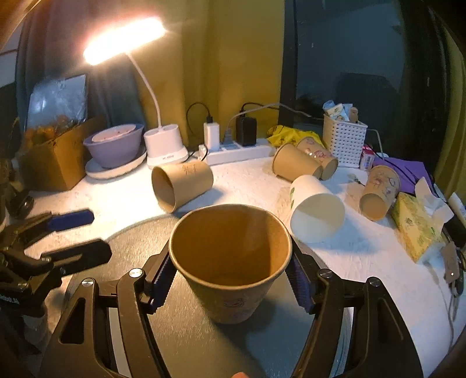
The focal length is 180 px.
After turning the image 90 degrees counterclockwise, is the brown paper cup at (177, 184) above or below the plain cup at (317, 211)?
Below.

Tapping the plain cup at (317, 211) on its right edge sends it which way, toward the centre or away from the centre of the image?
Toward the centre.

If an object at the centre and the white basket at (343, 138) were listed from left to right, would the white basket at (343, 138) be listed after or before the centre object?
After.

